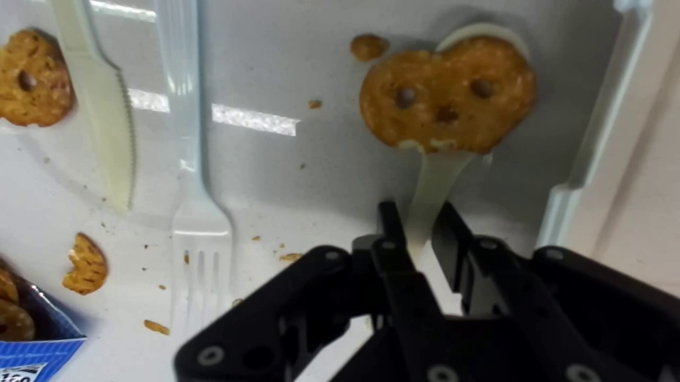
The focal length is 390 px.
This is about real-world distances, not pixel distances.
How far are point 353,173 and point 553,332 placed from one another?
99 millimetres

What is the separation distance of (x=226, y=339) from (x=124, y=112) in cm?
11.1

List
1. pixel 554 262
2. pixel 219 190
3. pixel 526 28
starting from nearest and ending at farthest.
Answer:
1. pixel 554 262
2. pixel 526 28
3. pixel 219 190

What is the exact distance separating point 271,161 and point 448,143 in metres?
0.071

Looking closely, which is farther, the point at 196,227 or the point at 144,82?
the point at 196,227

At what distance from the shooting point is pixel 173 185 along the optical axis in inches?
6.59

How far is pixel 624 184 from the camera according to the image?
0.526 ft

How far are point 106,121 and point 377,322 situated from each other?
0.424 ft

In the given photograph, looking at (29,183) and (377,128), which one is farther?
(29,183)

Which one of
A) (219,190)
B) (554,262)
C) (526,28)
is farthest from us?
(219,190)

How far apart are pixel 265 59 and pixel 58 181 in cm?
10.7

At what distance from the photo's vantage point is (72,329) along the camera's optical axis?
0.193m

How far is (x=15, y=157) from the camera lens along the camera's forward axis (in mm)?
164

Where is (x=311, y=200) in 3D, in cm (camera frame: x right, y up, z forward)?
(-1.4, -0.3, 16.9)

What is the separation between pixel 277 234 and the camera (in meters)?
0.177

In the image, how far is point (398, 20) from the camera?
0.455ft

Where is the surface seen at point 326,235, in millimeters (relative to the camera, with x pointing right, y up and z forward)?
(-8, -19, 177)

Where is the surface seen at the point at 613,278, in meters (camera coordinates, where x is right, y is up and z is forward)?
(0.075, -0.024, 0.108)

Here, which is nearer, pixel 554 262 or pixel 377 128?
pixel 554 262

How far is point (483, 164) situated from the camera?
0.526 ft

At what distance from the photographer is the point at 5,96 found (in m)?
0.148

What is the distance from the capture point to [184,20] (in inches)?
5.42

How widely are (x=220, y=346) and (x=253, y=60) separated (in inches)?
4.06
